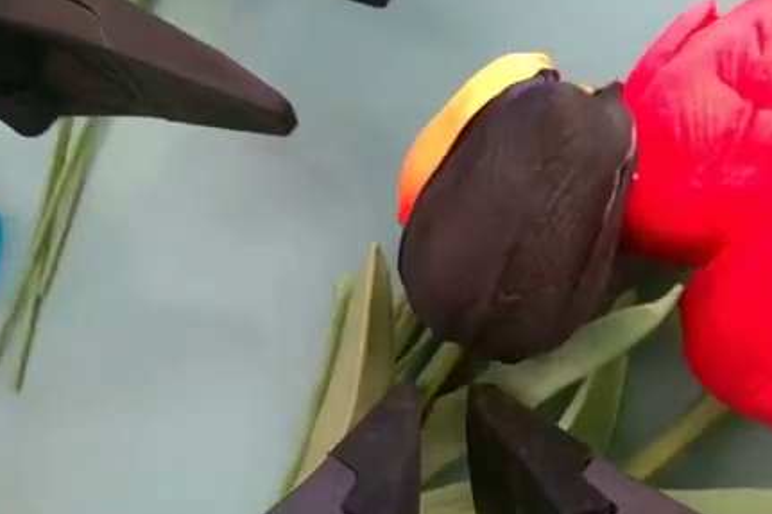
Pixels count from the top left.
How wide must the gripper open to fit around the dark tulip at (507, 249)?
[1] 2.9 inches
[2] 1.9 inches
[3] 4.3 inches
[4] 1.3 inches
[4] 1.3 inches
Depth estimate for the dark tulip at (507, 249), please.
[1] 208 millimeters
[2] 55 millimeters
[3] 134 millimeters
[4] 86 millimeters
[4] 86 millimeters
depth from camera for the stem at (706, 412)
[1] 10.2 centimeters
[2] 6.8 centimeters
[1] 10.2 centimeters
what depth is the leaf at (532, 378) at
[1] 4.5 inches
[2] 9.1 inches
[1] 4.5 inches
